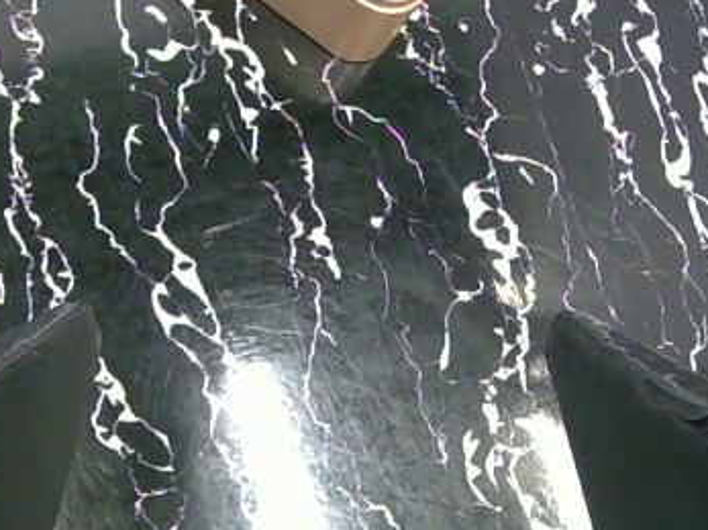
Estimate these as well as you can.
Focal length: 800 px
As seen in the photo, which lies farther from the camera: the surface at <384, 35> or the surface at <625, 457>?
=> the surface at <384, 35>
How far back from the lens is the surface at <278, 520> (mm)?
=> 355 millimeters
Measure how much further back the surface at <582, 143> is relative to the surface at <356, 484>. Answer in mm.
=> 75 millimeters
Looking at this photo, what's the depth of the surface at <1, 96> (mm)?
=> 354 millimeters
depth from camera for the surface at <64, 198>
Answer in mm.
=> 354 millimeters
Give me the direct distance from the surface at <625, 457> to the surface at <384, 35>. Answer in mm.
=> 303 millimeters
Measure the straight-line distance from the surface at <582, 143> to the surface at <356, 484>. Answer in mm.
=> 223 millimeters
